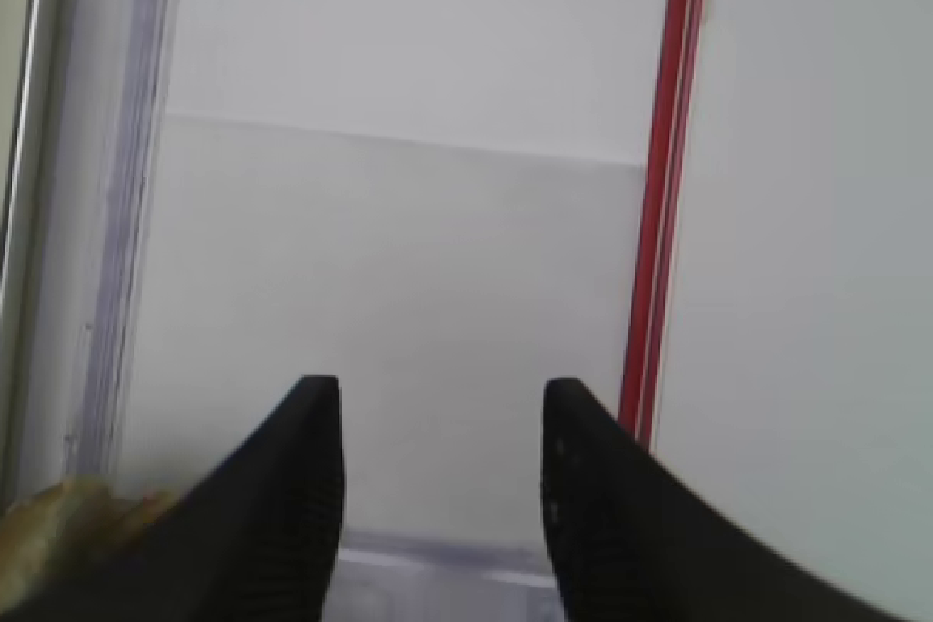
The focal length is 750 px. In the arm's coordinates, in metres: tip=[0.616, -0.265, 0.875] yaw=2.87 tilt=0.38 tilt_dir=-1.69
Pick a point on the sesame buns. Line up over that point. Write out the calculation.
Sesame buns: pixel (54, 531)
Spot straight below the gripper: (460, 309)
Offset right in the image ≈ -0.084 m
Offset up in the image ≈ -0.040 m
Image right, in the arm's axes = (cos(yaw), sin(yaw)) = (cos(2.87), sin(2.87)) = (-0.963, 0.268)
Image up, in the arm's axes = (-sin(yaw), cos(yaw)) = (-0.268, -0.963)
Move = offset right × image right + offset up × image up = -0.084 × (-0.963, 0.268) + (-0.040) × (-0.268, -0.963) = (0.092, 0.016) m
New position = tip + move = (0.616, -0.265) + (0.092, 0.016) = (0.708, -0.249) m
Length of the move = √(0.092² + 0.016²) = 0.093 m
Lined up before the move (within 0.02 m)? 0.093 ≥ 0.02, so no
